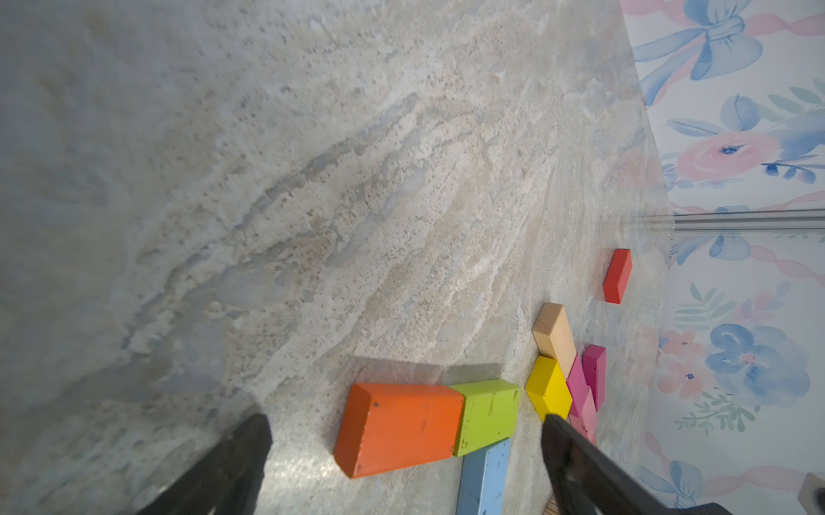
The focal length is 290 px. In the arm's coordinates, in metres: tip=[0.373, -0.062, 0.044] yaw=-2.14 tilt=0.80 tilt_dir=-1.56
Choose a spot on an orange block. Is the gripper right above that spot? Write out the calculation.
Orange block: pixel (393, 415)
Spot straight below the gripper: (376, 403)
Gap right in the image ≈ 0.008 m
Gap up in the image ≈ -0.008 m
Image right, in the arm's axes = (cos(yaw), sin(yaw)) = (cos(-2.14), sin(-2.14)) = (-0.539, -0.842)
Image up, in the arm's axes = (-sin(yaw), cos(yaw)) = (0.842, -0.539)
Move = gap right · image right + gap up · image up = 0.008 · (-0.539, -0.842) + (-0.008) · (0.842, -0.539) = (-0.011, -0.002) m
Goal = tip + move = (0.373, -0.062) + (-0.011, -0.002) = (0.362, -0.064) m
Length of the move = √((-0.011)² + (-0.002)²) = 0.011 m
Lined up (within 0.02 m)? 0.011 < 0.02, so yes
